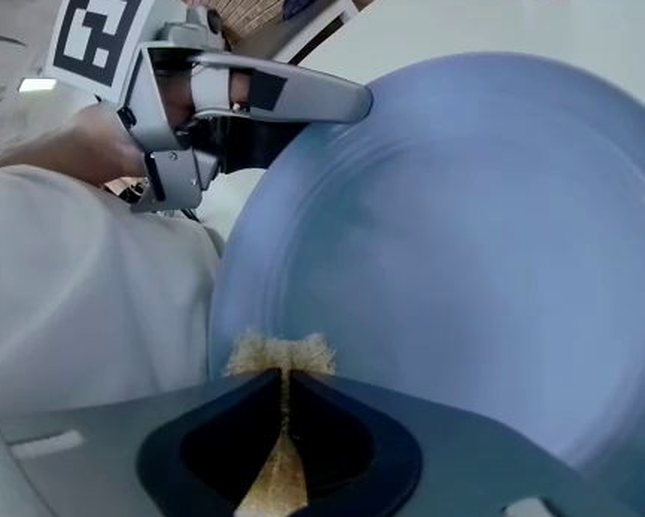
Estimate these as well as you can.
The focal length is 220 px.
* **the surface at [191, 200]–the surface at [256, 262] distance:** 3 in
* **depth to the surface at [291, 231]:** 6 in
* **Distance (the surface at [291, 231], the surface at [182, 121]):** 4 in
* **distance between the surface at [335, 133] and the surface at [447, 112]:** 3 in
* **farther object (the surface at [256, 262] | the surface at [182, 121]):** the surface at [256, 262]
* **camera range to the surface at [447, 112]:** 4 in
* **the surface at [356, 108] z distance from camera:** 5 in
* **camera depth of the surface at [191, 200]:** 6 in
